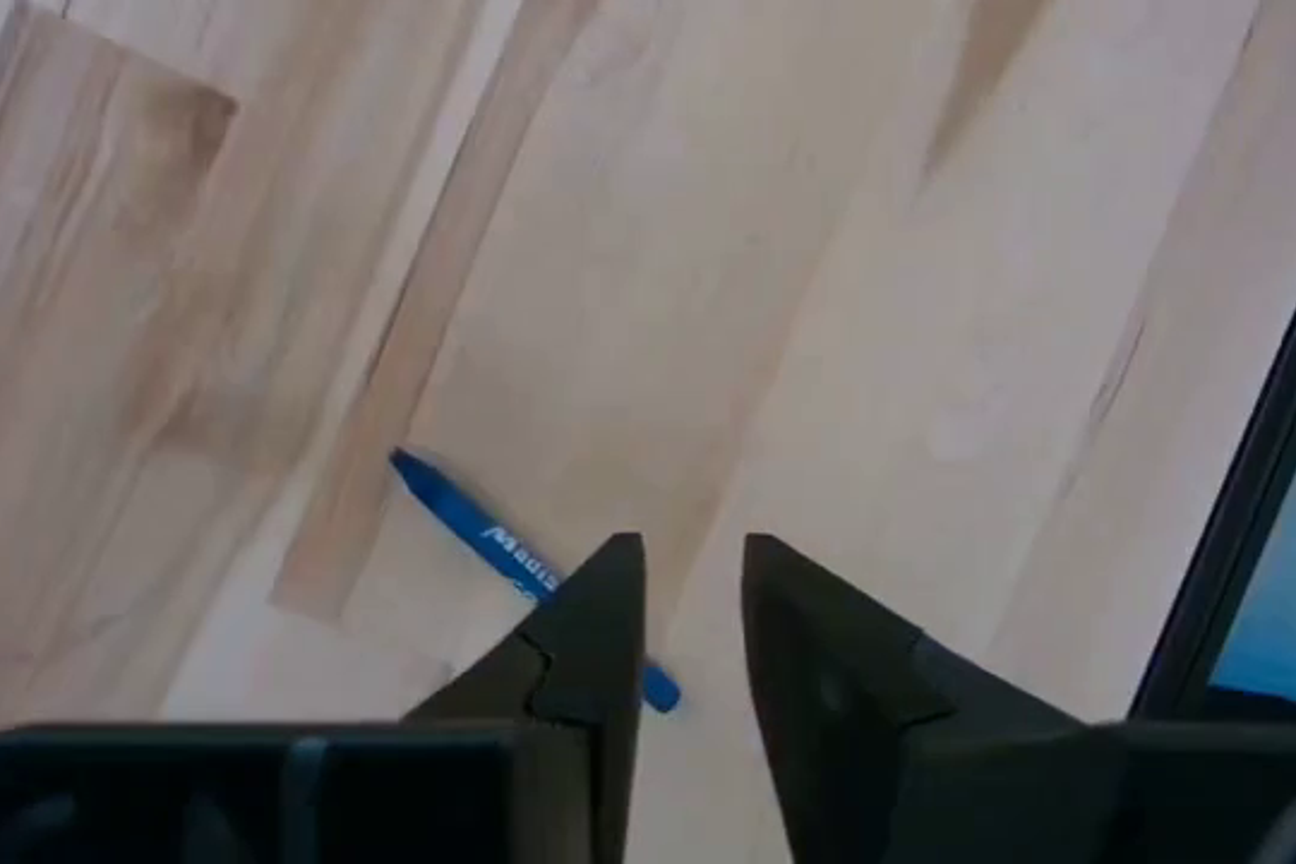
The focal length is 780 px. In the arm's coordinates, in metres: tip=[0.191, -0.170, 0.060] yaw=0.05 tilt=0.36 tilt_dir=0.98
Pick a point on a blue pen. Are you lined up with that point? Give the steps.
Blue pen: pixel (512, 565)
Spot straight below the gripper: (604, 497)
Offset right in the image ≈ -0.023 m
Offset up in the image ≈ -0.015 m
Image right, in the arm's axes = (cos(yaw), sin(yaw)) = (cos(0.05), sin(0.05)) = (0.999, 0.050)
Image up, in the arm's axes = (-sin(yaw), cos(yaw)) = (-0.050, 0.999)
Move = offset right × image right + offset up × image up = -0.023 × (0.999, 0.050) + (-0.015) × (-0.050, 0.999) = (-0.022, -0.016) m
Goal = tip + move = (0.191, -0.170) + (-0.022, -0.016) = (0.169, -0.186) m
Length of the move = √((-0.022)² + (-0.016)²) = 0.027 m
Lined up (within 0.02 m)? 0.027 ≥ 0.02, so no
